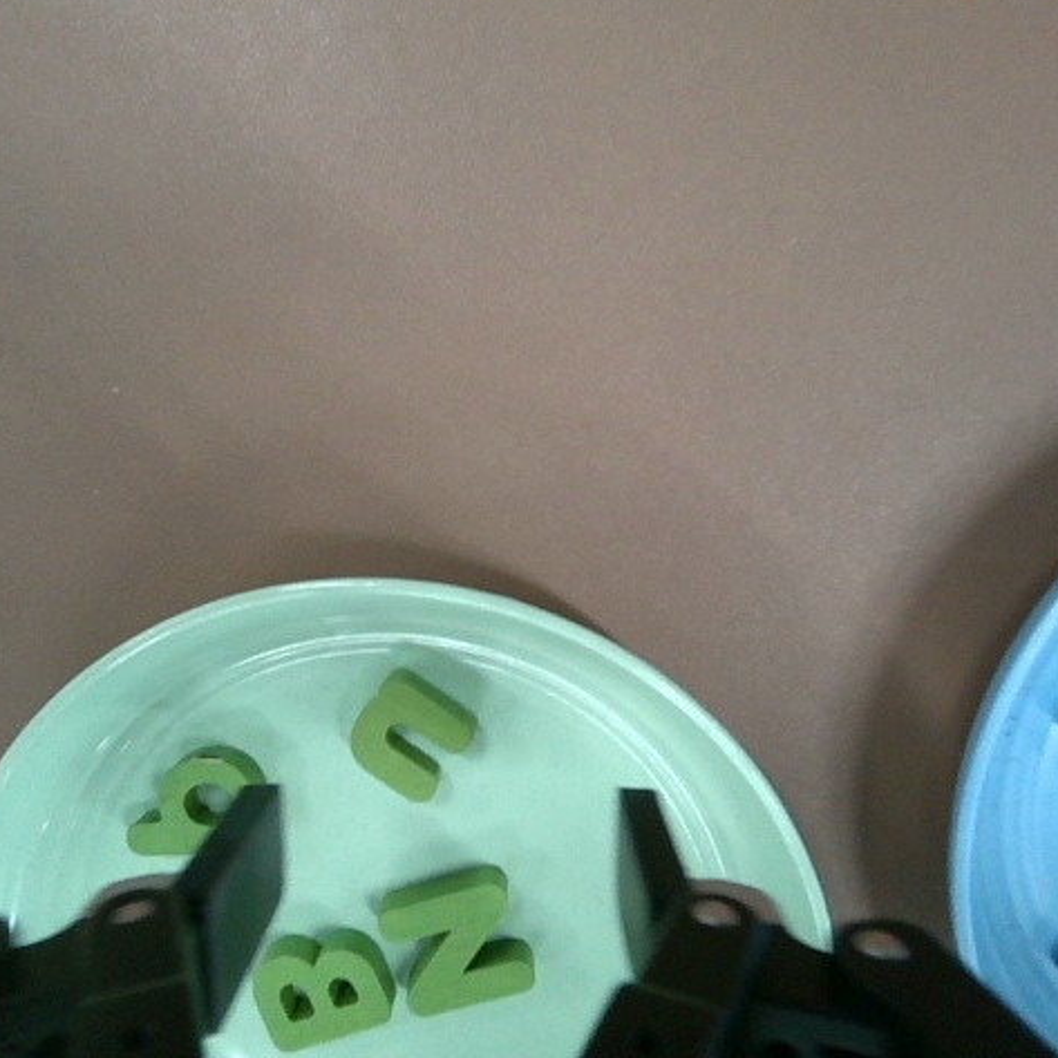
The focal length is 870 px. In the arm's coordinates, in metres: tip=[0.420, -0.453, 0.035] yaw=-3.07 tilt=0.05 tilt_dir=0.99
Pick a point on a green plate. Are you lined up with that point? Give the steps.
Green plate: at (267, 672)
Going straight down, the gripper lands at: (462, 776)
Error right in the picture ~ -0.043 m
Error up in the picture ~ 0.026 m
Picture right, in the arm's axes = (cos(yaw), sin(yaw)) = (cos(-3.07), sin(-3.07)) = (-0.997, -0.072)
Picture up, in the arm's axes = (-sin(yaw), cos(yaw)) = (0.072, -0.997)
Move = error right * picture right + error up * picture up = -0.043 * (-0.997, -0.072) + 0.026 * (0.072, -0.997) = (0.045, -0.023) m
Goal = tip + move = (0.420, -0.453) + (0.045, -0.023) = (0.465, -0.476) m
Length of the move = sqrt(0.045**2 + (-0.023)**2) = 0.051 m
Lined up (within 0.02 m)? 0.051 >= 0.02, so no
